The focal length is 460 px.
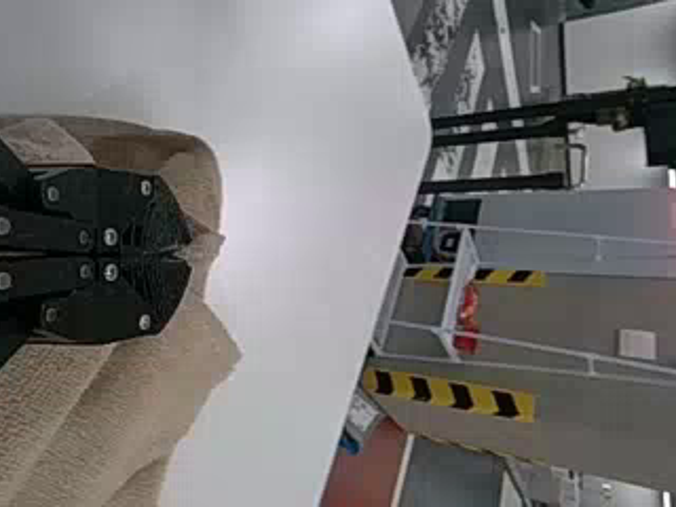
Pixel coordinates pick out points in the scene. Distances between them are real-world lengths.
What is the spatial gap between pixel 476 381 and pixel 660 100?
1.320m

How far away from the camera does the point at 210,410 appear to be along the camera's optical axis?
31.8 centimetres

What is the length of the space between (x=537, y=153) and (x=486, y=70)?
2.791m

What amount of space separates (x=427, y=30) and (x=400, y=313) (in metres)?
1.847

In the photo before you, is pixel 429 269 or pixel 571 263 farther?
pixel 429 269

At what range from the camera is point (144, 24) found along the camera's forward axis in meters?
0.267

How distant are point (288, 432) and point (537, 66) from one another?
7.309 meters

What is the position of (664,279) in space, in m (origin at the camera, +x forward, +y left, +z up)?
(1.948, -1.414, -0.114)

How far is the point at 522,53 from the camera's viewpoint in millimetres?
5740

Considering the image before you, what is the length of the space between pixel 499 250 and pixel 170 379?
231.8 cm

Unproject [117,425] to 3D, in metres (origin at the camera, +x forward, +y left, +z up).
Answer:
(0.201, 0.096, -0.075)

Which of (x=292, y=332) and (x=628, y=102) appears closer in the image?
(x=292, y=332)

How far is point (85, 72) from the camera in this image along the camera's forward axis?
237mm

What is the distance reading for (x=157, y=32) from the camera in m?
0.275

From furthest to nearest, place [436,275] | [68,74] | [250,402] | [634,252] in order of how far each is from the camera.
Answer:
[436,275] > [634,252] > [250,402] > [68,74]

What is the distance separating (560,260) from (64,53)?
2.313 meters

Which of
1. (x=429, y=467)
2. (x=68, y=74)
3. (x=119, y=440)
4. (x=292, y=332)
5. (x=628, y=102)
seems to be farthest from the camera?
(x=429, y=467)

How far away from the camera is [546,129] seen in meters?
2.107

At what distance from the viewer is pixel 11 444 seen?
17.3cm

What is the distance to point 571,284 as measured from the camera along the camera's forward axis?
6.913ft

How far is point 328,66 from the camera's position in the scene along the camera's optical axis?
1.444ft

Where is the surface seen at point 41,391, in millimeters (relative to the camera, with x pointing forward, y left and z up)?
(186, 120, -56)

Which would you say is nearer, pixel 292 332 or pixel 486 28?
pixel 292 332
